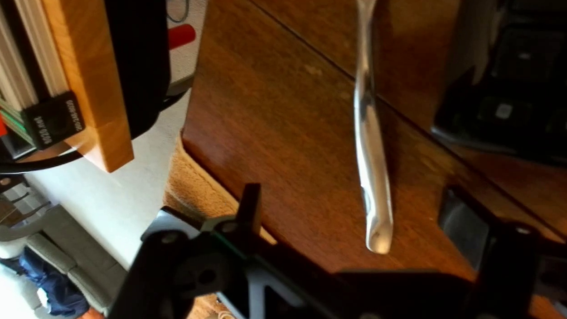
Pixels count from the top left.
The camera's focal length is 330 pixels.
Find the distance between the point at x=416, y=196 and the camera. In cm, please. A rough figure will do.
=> That's 17 centimeters.
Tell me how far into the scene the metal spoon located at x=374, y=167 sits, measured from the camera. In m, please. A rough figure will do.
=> Depth: 0.17 meters.
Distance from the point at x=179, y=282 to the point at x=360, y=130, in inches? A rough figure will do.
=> That's roughly 4 inches.
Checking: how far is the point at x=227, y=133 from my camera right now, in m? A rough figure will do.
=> 0.23 meters, roughly.
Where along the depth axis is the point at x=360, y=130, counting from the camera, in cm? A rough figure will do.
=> The camera is 16 centimeters from the point at x=360, y=130.
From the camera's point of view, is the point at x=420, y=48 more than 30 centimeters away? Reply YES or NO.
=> NO
